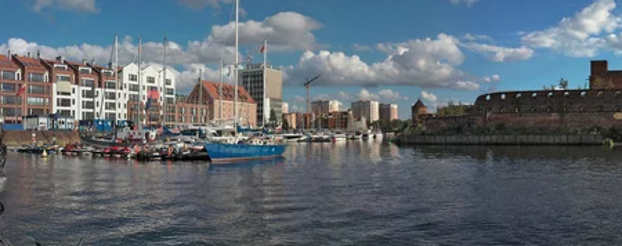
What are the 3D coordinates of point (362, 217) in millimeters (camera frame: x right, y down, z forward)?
(1706, 3107, 18449)

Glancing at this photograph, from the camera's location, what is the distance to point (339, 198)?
23132mm

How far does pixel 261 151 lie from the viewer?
48.0 metres

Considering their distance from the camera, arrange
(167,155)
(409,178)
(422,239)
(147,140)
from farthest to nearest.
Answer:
(147,140) → (167,155) → (409,178) → (422,239)

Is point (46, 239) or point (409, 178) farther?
point (409, 178)

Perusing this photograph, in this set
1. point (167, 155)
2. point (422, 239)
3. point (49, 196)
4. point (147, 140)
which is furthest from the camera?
point (147, 140)

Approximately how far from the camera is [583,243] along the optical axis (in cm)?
1451

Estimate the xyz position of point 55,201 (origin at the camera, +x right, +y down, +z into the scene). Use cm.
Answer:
(-1009, 309, 2244)

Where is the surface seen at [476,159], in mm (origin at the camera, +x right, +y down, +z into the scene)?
(14085, 3120, 47563)

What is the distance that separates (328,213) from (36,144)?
5942cm

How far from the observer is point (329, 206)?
2081 cm

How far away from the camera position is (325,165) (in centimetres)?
4338

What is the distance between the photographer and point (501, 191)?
81.4 ft

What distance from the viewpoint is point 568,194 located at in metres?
23.6

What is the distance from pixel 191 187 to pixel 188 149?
841 inches

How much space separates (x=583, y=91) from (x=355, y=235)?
6739cm

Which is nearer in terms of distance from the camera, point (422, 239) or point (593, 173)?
point (422, 239)

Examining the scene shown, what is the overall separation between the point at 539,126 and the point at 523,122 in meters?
2.21

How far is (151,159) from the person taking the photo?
47762 mm

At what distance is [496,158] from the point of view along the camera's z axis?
49.1 metres

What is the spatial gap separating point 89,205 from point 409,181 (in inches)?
622

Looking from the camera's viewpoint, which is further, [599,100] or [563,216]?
[599,100]

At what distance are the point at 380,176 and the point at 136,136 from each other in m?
41.0
